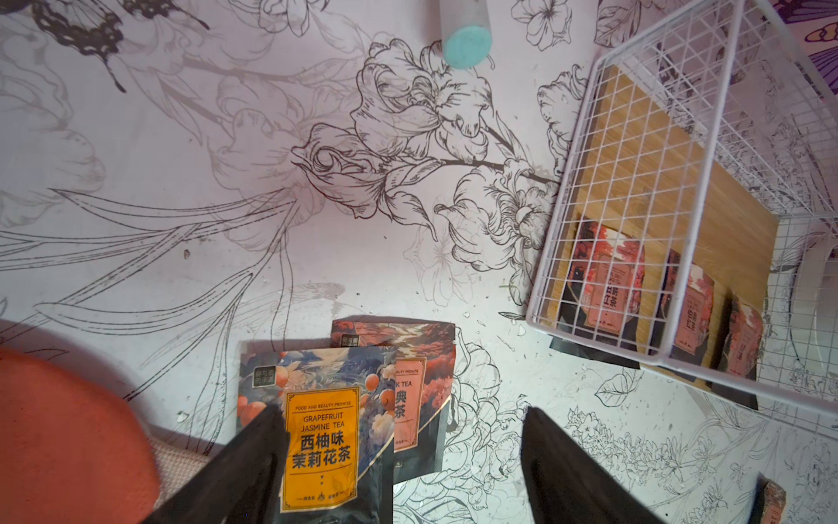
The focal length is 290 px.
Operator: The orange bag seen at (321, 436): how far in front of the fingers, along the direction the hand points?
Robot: 0.029 metres.
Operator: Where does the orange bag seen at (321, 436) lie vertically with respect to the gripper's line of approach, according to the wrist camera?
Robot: Down: 0.050 metres.
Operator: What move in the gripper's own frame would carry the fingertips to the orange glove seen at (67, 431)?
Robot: Left: 0.132 metres / down: 0.021 metres / forward: 0.011 metres.
